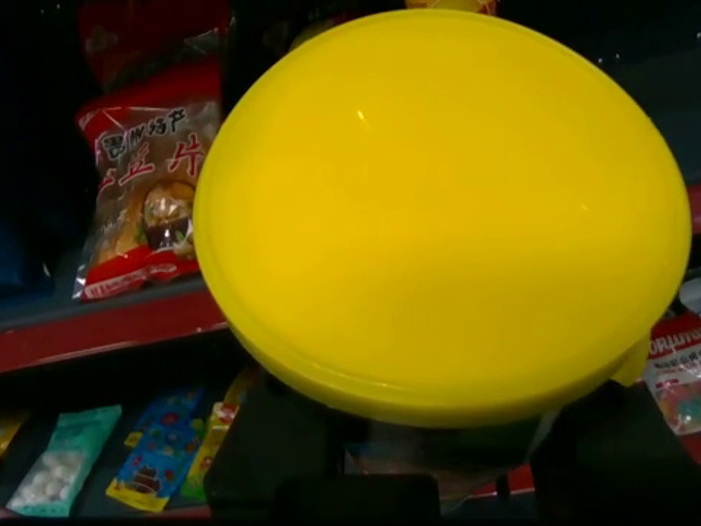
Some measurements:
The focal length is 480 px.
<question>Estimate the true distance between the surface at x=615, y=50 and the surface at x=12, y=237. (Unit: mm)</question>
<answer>786</answer>
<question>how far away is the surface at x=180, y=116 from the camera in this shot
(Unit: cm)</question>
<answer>55.0</answer>
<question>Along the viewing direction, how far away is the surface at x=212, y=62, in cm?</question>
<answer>58.6</answer>
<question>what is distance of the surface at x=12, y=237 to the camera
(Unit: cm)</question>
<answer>59.5</answer>
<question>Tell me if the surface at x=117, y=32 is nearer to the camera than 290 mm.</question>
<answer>no</answer>
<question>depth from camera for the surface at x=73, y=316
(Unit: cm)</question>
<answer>50.8</answer>
